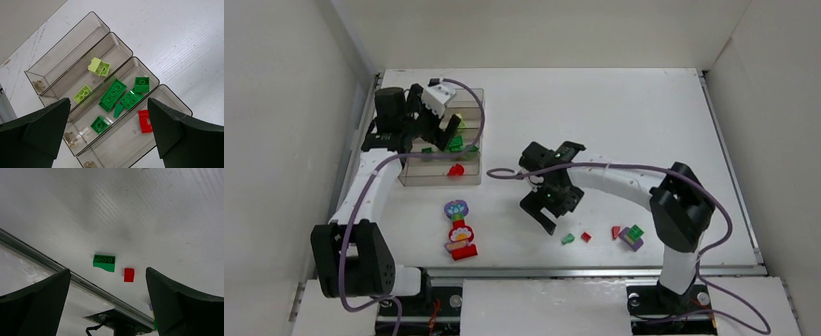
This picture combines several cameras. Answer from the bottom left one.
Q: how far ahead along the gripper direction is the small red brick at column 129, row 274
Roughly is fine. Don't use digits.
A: three centimetres
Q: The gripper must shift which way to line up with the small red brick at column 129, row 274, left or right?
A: right
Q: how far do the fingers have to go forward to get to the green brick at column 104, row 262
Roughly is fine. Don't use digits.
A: four centimetres
